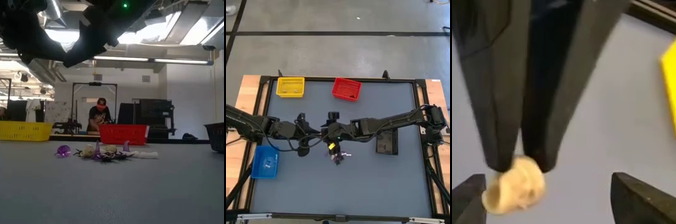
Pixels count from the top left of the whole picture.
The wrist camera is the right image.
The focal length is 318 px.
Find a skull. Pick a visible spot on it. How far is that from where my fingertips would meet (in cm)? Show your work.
Where the fingertips would meet: pixel (550, 192), depth ~ 10.9 cm
Skull: pixel (514, 186), depth ~ 9.1 cm
Ahead = object depth - fingertip depth = 9.1 - 10.9 = -1.8 cm
Right of the fingertips ~ -1.2 cm
Down from the fingertips ~ -0.5 cm
Total distance = sqrt(ahead**2 + right**2 + down**2) = sqrt((-1.8)**2 + (-1.2)**2 + (-0.5)**2) = 2.2 cm
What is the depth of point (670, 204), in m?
0.079
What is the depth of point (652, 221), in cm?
7.9
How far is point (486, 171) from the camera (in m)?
0.266
